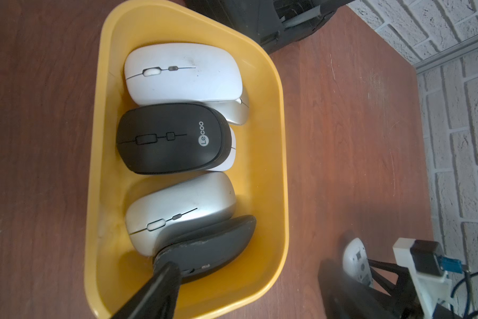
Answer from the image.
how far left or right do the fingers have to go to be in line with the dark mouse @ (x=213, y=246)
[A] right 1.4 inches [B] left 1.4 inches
[B]

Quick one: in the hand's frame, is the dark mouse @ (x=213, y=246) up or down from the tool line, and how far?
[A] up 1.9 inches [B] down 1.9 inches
[B]

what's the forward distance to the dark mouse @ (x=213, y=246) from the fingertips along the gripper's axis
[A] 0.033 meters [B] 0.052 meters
[B]

